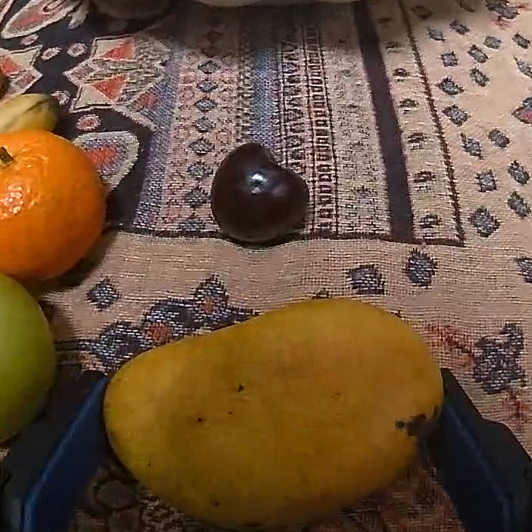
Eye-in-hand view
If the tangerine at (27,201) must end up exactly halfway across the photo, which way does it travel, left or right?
right
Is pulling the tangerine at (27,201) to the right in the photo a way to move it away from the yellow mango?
no
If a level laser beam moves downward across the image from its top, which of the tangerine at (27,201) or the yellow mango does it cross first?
the tangerine
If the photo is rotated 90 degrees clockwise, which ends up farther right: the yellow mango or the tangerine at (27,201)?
the tangerine
